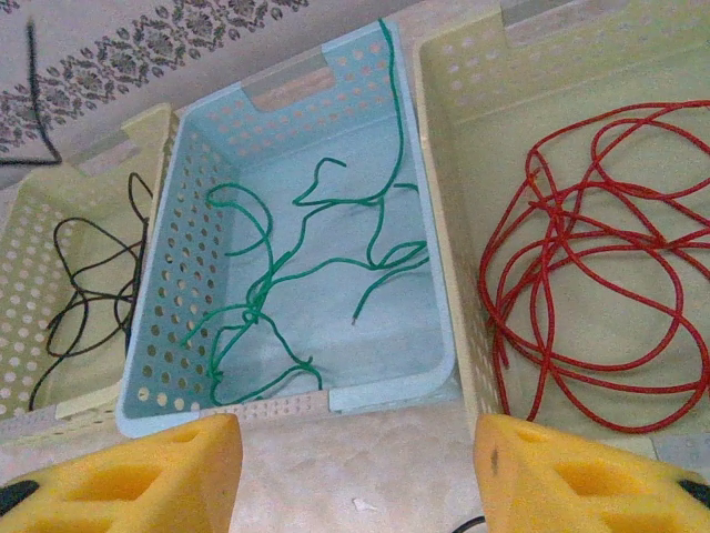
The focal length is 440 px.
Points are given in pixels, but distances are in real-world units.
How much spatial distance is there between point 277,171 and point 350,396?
0.284 m

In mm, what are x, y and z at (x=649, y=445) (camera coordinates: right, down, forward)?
(107, 64, 157)

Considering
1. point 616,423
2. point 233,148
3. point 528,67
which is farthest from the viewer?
point 233,148

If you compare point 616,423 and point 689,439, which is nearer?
point 689,439

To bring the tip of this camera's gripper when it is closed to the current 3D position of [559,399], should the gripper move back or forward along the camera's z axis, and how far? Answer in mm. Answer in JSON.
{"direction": "forward", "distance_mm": 153}

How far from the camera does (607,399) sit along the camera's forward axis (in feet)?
0.779

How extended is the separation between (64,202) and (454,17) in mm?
478

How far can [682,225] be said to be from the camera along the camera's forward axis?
262 millimetres

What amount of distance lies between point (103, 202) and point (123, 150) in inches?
3.43

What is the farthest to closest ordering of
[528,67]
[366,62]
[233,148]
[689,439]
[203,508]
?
[233,148] → [366,62] → [528,67] → [689,439] → [203,508]

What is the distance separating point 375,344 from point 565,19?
262 mm

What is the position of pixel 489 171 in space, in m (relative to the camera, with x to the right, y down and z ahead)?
(0.104, -0.077, 0.336)

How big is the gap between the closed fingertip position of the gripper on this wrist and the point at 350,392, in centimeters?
12.1

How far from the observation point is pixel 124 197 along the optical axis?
504mm

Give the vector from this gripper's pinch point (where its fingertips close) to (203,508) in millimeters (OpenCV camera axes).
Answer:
(-26, 4, -22)

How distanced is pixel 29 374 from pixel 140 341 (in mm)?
214

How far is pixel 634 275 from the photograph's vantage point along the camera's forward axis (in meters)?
0.261

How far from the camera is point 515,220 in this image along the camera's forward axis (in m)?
0.303

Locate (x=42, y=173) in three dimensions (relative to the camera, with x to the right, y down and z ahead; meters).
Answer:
(-0.339, -0.106, 0.468)

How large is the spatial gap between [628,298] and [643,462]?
221mm

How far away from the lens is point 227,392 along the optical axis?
13.28 inches

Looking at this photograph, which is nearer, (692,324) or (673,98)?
(692,324)

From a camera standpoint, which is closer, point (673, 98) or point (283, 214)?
point (673, 98)

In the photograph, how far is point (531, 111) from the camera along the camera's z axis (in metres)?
0.346

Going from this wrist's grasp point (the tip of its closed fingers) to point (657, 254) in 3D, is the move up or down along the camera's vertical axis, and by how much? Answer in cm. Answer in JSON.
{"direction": "up", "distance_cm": 4.5}

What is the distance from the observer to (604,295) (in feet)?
0.862

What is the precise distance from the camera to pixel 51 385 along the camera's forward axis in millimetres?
422
